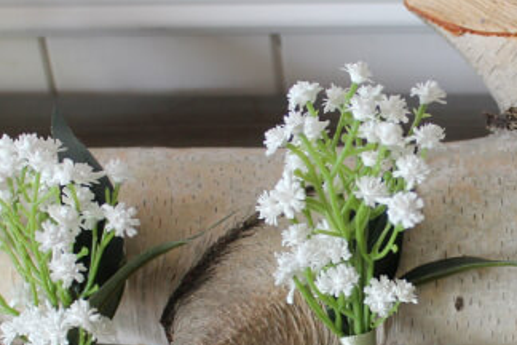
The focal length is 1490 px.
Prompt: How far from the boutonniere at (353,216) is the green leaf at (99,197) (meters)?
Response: About 0.091 m, straight-line.

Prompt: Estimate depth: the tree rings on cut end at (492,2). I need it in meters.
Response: The camera is 0.553 m from the tree rings on cut end at (492,2).

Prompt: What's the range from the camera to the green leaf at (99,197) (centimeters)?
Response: Estimated at 52.0 cm.

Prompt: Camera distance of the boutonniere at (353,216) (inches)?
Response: It's roughly 20.0 in from the lens.

